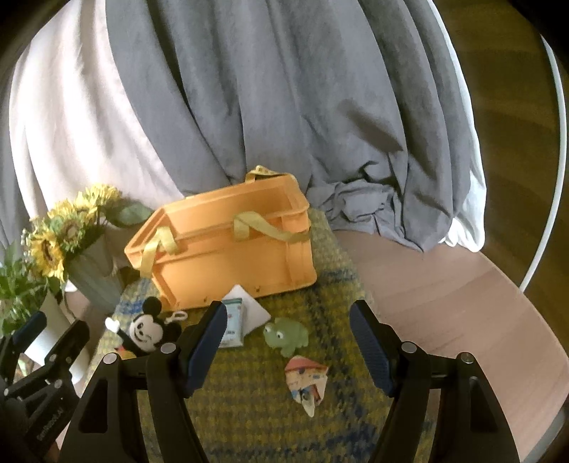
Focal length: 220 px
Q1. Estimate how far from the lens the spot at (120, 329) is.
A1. Approximately 25.1 centimeters.

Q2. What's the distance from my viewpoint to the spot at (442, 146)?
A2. Approximately 27.1 centimeters.

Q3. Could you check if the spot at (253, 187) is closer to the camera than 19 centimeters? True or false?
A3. False.

